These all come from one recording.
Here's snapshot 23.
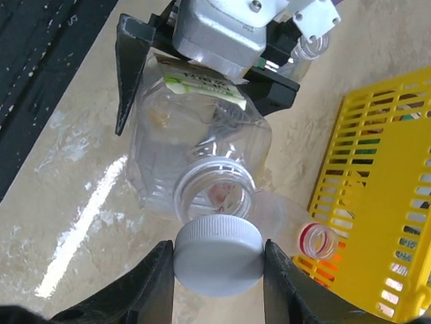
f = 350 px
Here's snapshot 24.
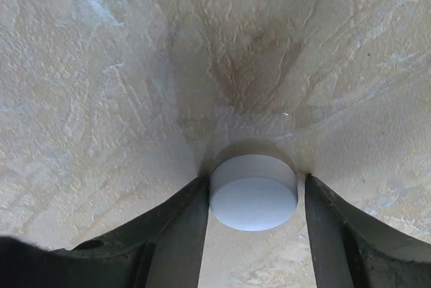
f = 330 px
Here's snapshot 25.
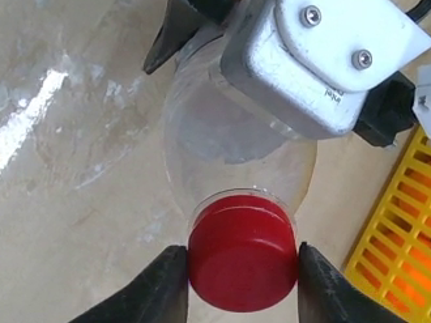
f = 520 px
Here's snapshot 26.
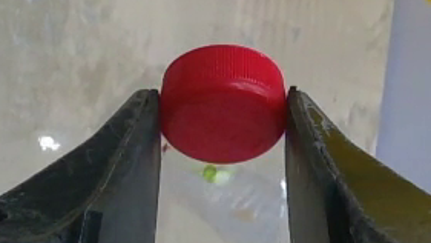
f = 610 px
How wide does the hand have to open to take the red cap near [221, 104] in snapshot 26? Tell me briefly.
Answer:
The red cap near [221, 104] in snapshot 26 is approximately 2.9 centimeters in width.
